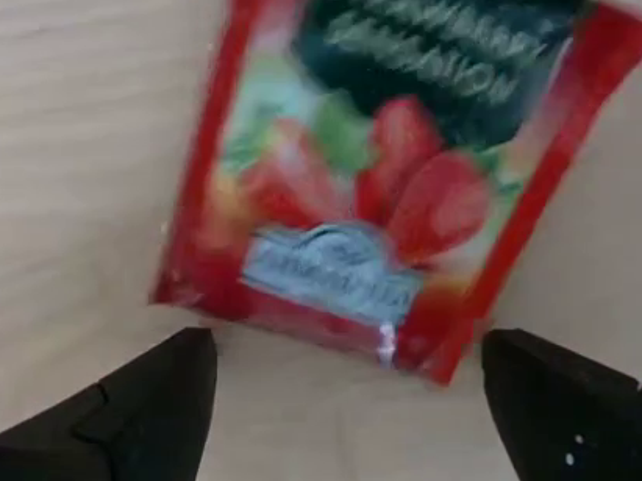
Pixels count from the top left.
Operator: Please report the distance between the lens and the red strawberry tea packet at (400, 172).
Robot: about 0.095 m
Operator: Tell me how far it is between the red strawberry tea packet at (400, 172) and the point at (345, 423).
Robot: about 0.059 m
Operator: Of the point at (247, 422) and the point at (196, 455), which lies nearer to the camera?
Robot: the point at (196, 455)
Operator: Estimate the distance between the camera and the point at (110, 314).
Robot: about 0.106 m
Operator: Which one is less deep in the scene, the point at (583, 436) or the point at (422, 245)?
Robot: the point at (583, 436)
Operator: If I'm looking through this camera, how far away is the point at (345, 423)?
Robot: about 0.115 m
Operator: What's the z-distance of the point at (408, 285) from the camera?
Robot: about 0.102 m
